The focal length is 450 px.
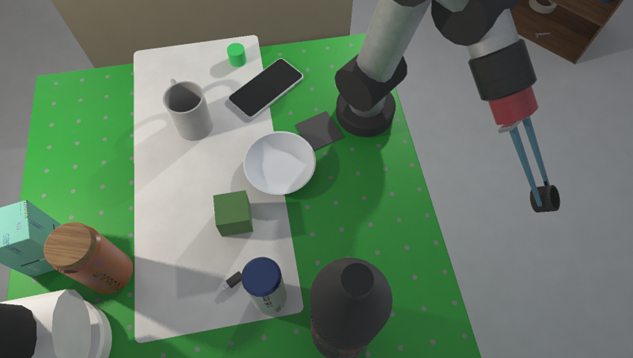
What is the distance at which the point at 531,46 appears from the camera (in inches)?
70.30

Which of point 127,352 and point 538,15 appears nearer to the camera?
point 127,352

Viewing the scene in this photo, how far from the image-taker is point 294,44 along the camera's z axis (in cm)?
94.5

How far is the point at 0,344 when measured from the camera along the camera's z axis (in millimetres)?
471

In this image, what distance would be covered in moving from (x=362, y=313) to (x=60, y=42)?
1.849 meters

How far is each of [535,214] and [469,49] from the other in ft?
3.371

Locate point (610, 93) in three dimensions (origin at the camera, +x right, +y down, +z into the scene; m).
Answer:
(1.099, -0.320, 1.682)

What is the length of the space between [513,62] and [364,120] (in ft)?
0.961

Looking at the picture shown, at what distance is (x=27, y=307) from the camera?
0.558m

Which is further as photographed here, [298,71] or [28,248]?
[298,71]

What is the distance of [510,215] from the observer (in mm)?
1457

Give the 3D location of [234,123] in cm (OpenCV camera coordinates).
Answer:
(-15.5, -10.6, 85.5)

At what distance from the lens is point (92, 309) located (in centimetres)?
66.5

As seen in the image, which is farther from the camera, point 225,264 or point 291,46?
point 291,46

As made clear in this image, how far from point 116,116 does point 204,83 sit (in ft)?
0.592

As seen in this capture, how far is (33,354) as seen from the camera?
1.753 feet

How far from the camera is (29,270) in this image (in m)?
0.697
